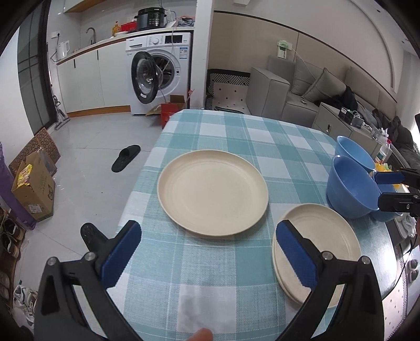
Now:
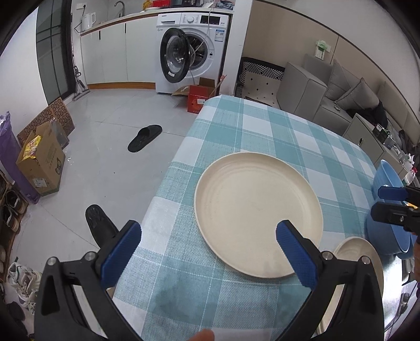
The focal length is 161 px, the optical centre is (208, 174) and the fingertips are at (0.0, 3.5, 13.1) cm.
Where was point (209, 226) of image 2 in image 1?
[171, 206]
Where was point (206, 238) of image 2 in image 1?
[169, 214]
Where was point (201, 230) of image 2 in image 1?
[165, 210]
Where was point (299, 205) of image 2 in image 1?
[247, 184]
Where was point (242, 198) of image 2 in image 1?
[197, 184]
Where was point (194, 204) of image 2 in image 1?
[158, 192]
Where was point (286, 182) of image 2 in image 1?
[234, 168]
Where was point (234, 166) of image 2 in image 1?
[189, 162]
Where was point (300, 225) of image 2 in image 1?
[249, 199]
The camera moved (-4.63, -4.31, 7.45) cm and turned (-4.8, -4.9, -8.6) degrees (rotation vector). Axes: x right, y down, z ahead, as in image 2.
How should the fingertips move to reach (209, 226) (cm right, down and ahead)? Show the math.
Same point in image 1: (171, 206)
Lens distortion: small
Corrected for the turn = (171, 206) rotated by (4.8, 4.9, 8.6) degrees = (182, 187)
Shift in y = 187 - 226 = -39 px
Pixels from centre = 187 - 174 = 13 px
Depth = (focal length * move down - pixels from centre * move ahead) / shift = (161 * (-4.31) - 13 * 7.45) / (-39) = (-693.91 - 96.85) / (-39) = -790.76 / (-39) = 20.3 cm
Right of the camera = (x - centre x) * depth / focal length = (209 - 208) * 20.3 / 161 = 0.1 cm
Down from the camera = (y - centre y) * depth / focal length = (226 - 174) * 20.3 / 161 = 6.6 cm
Offset = (right, down, depth) - fingertips = (0.1, 6.6, 20.3) - (0.0, 3.5, 13.1) = (0.1, 3.1, 7.2) cm
Would closing now pinch that exact spot? no
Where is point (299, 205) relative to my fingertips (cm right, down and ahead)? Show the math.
Same point in image 1: (247, 184)
Lens distortion: too large to triangulate
Depth ≈ 22.6 cm
Right of the camera ≈ 14.6 cm
Down from the camera ≈ 5.0 cm
Offset = (right, down, depth) - fingertips = (14.6, 5.0, 22.6) - (0.0, 3.5, 13.1) = (14.6, 1.5, 9.5) cm
Would closing now pinch that exact spot? no
